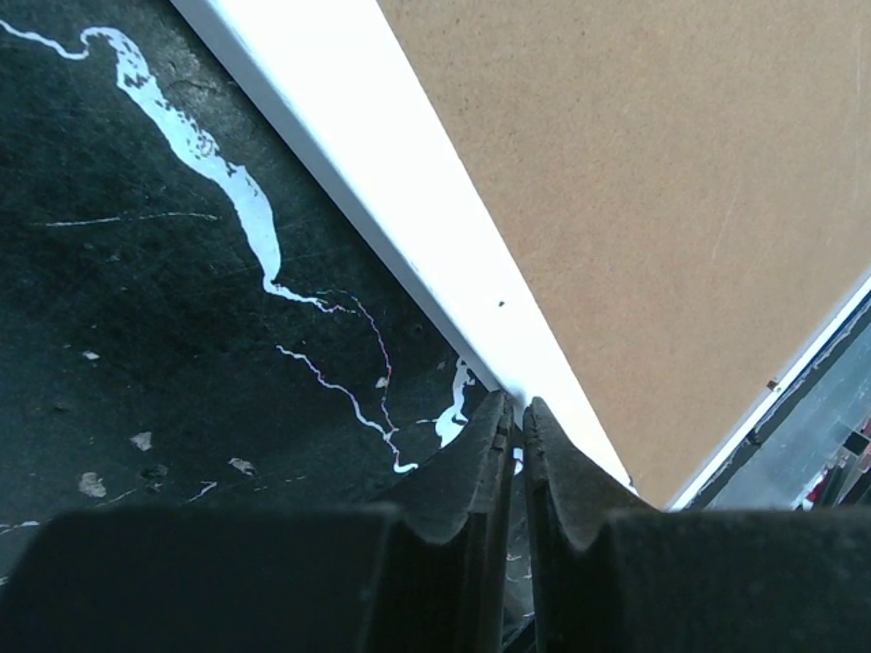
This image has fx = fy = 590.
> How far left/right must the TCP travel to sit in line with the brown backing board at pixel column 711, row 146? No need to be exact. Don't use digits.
right: five centimetres
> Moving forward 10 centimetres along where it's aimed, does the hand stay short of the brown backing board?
no
